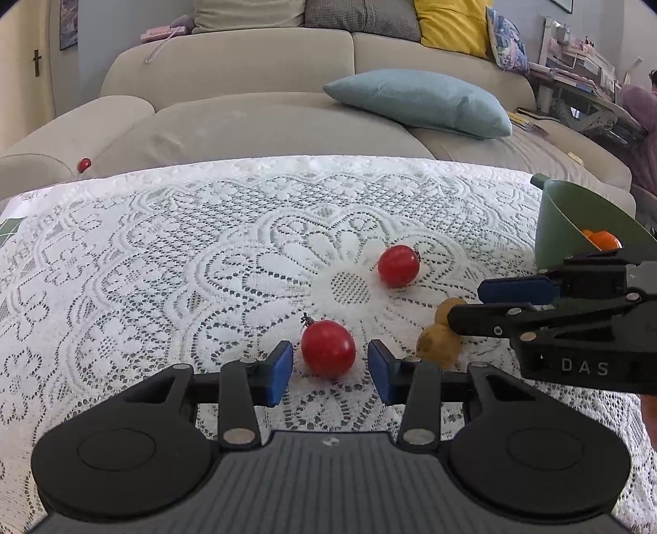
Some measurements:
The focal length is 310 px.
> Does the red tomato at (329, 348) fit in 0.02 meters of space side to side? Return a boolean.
false
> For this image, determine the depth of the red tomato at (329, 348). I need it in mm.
Depth: 159 millimeters.
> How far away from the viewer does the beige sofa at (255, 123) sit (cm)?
I'd estimate 54.3 centimeters.
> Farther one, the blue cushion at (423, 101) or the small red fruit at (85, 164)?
The blue cushion is further away.
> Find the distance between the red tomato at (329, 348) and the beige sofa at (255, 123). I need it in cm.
roughly 53.2 centimeters
